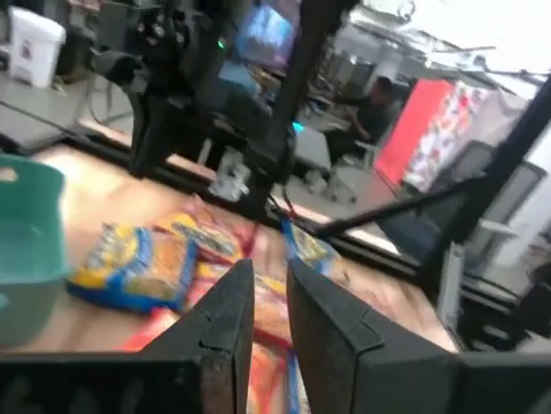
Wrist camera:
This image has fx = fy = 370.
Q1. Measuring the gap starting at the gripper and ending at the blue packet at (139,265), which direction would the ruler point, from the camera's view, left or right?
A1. Left.

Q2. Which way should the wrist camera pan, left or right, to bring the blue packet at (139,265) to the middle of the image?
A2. Left.

